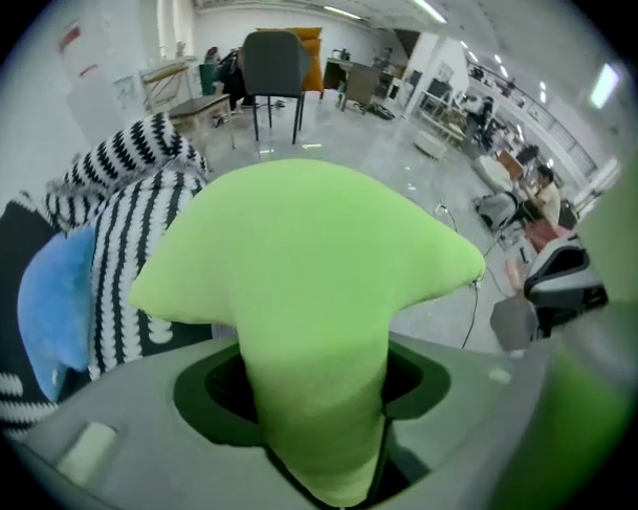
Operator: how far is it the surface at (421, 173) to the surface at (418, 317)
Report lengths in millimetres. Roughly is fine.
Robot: About 1423 mm
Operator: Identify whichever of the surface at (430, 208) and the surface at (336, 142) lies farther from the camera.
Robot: The surface at (336, 142)
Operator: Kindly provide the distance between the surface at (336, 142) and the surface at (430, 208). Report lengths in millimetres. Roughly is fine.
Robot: About 1010 mm
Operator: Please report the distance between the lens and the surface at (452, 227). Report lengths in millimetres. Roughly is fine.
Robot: About 1022 mm
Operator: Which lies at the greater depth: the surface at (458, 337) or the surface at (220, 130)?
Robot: The surface at (220, 130)
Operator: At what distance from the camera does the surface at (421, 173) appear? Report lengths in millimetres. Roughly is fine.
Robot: About 1322 mm
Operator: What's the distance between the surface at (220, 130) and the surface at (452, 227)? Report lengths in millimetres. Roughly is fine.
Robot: About 2280 mm
